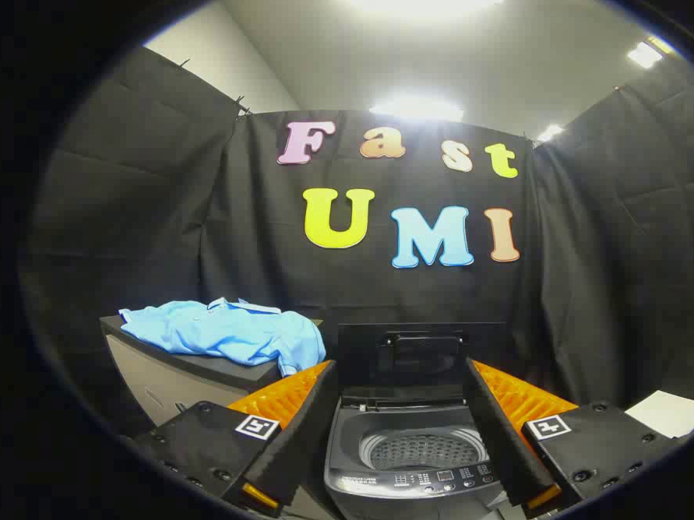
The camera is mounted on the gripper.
blue shirt (x, y):
(229, 336)
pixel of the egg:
No egg visible
the spot at (404, 138) camera depth:
117.6 centimetres
the spot at (568, 179) camera range:
83.9 centimetres
